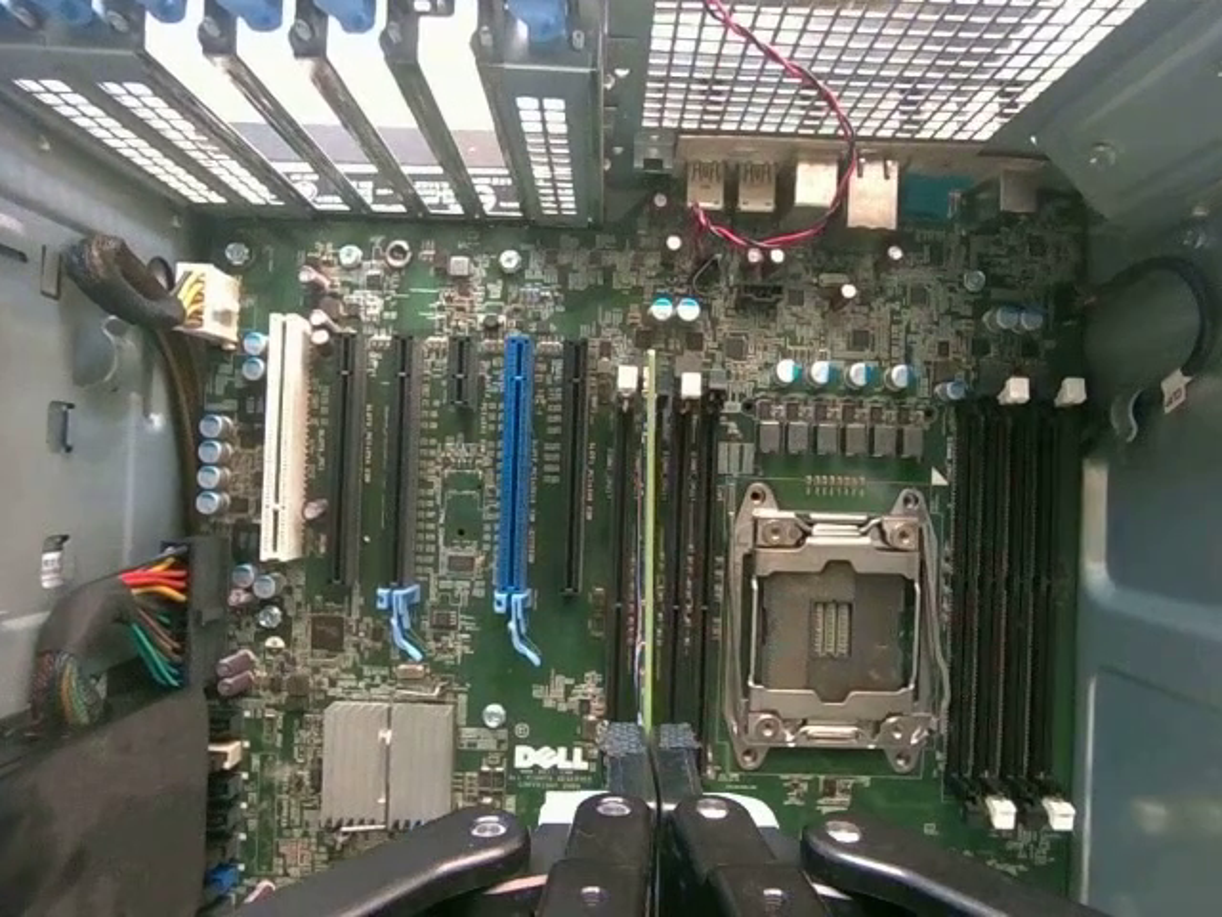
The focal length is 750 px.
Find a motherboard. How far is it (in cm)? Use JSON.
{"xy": [548, 486], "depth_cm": 27.4}
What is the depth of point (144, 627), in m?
0.233
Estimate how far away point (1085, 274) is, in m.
0.278
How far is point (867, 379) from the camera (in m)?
0.270
